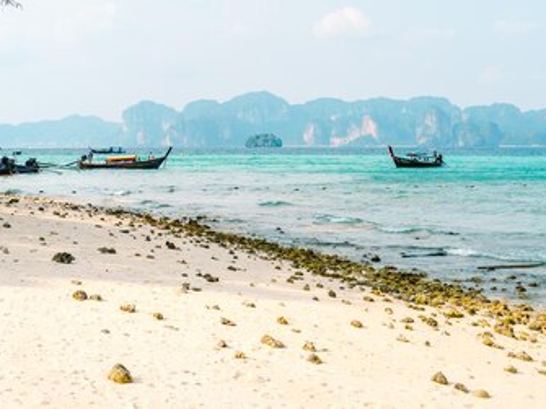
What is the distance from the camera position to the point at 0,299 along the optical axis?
7794 mm

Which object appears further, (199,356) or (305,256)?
(305,256)

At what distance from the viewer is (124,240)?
1489cm

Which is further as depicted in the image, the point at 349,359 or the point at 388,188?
the point at 388,188

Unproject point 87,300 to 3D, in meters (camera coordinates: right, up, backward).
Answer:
(-2.33, -1.21, -8.24)

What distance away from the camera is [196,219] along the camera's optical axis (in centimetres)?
2555

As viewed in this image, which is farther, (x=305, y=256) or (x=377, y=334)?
(x=305, y=256)

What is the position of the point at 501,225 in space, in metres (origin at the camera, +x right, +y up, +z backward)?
(8.55, -0.80, -26.28)

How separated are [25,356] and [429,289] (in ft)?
28.0

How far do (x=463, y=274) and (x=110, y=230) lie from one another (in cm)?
840

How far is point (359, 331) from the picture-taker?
8.42m

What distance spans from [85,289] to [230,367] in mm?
3344

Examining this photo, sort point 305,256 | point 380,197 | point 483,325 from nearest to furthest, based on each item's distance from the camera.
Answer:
1. point 483,325
2. point 305,256
3. point 380,197

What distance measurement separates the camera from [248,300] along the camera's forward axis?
9.47 m

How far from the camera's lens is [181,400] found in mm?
5429

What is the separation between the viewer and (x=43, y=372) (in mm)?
5617

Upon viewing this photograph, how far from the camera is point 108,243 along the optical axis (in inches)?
550

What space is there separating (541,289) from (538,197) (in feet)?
99.6

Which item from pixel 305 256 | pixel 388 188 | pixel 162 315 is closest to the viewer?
pixel 162 315

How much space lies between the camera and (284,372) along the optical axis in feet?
21.0

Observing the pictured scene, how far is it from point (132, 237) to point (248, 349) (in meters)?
9.34

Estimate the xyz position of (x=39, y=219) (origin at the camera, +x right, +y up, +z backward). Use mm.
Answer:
(-6293, -397, -17577)

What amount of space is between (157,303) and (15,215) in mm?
10690
